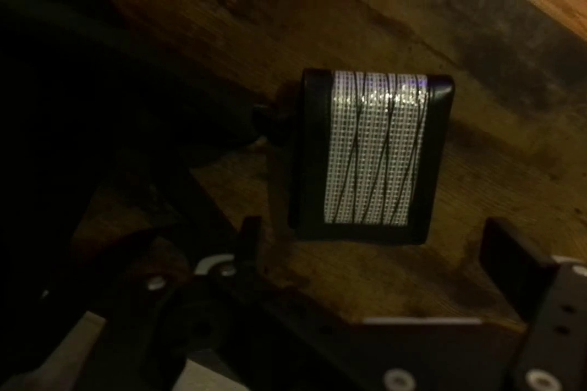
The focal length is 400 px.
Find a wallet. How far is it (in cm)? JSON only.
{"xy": [372, 154], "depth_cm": 24.8}
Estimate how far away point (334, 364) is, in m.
0.074
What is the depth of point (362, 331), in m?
0.082
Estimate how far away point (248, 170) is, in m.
0.286
